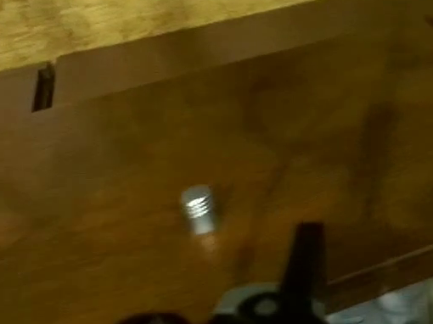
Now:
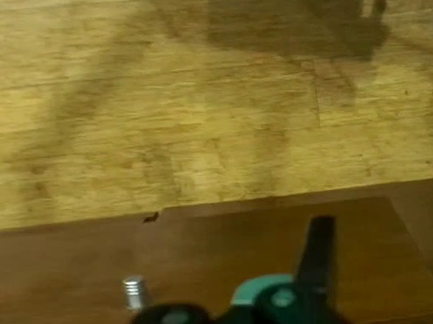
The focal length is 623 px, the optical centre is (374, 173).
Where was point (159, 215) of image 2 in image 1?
[53, 67]
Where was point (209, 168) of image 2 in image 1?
[103, 1]
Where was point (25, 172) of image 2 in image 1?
out of view
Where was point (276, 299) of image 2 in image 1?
on the gripper
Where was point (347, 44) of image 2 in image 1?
out of view
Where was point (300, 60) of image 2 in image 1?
out of view
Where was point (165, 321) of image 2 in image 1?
on the gripper
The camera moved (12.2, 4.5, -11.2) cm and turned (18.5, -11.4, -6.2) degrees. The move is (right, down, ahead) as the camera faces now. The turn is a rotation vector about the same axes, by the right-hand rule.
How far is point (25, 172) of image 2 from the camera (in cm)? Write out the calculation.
Same point in image 1: out of view, so can't triangulate
Depth by eye: about 125.3 cm
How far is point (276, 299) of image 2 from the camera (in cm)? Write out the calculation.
Same point in image 1: it moves with the camera, so can't triangulate
Depth by eye: about 11.7 cm
